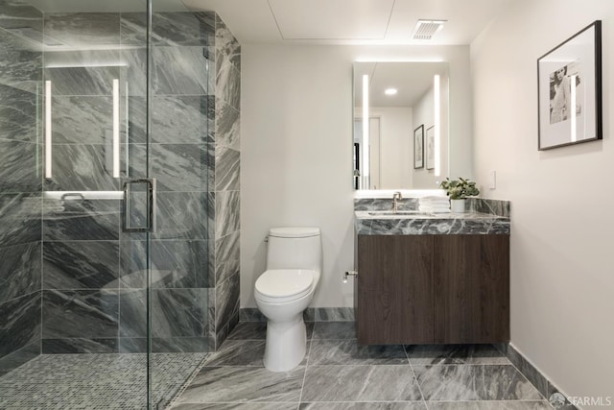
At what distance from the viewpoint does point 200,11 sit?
80.9 inches

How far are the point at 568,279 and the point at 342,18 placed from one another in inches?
78.5

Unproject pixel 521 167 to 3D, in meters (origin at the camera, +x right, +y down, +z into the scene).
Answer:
(1.23, -0.21, 1.76)

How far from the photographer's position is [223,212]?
2172 mm

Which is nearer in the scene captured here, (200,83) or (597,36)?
(597,36)

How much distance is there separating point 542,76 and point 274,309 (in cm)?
187

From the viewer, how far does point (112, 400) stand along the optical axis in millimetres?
1549

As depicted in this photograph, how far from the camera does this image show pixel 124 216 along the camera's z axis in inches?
71.5

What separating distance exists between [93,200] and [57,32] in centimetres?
96

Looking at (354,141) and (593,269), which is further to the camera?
(354,141)

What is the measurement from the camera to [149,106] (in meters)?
1.77

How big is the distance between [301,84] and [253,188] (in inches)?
36.5

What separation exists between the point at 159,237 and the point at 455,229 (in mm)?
1771

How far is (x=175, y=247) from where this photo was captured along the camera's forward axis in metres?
1.90

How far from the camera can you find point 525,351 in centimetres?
174

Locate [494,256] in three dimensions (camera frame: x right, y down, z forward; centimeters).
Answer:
(114, 31, 186)

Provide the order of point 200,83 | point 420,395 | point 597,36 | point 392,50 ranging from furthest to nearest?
1. point 392,50
2. point 200,83
3. point 420,395
4. point 597,36

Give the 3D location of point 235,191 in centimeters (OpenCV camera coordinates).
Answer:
(-56, -11, 240)

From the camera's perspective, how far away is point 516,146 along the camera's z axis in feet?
5.95

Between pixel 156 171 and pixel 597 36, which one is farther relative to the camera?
pixel 156 171

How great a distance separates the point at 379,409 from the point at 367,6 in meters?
2.30

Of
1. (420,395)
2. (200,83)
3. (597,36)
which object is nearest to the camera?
(597,36)

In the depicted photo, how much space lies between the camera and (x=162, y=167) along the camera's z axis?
73.7 inches
